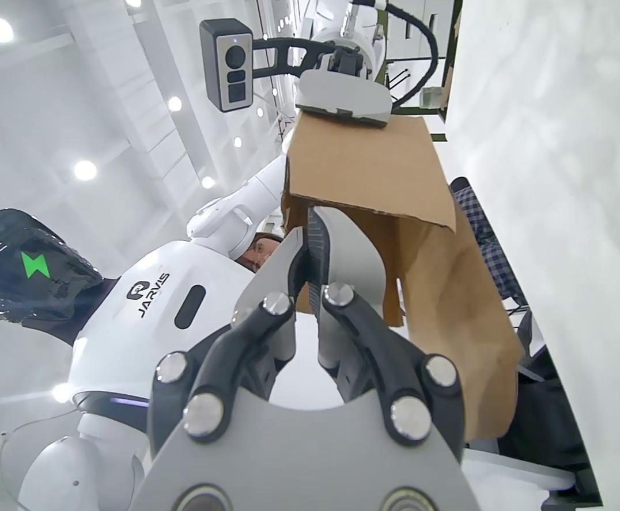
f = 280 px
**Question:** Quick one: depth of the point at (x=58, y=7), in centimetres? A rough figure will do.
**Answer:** It's about 300 centimetres away.

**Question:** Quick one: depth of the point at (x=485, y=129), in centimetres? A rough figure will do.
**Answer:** It's about 39 centimetres away.

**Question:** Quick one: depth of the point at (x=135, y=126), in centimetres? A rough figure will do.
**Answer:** It's about 398 centimetres away.

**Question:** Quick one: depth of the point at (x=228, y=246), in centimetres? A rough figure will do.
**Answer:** It's about 59 centimetres away.

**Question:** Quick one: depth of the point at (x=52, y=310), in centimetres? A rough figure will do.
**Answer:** It's about 45 centimetres away.

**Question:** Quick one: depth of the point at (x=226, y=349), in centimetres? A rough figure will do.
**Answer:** It's about 7 centimetres away.

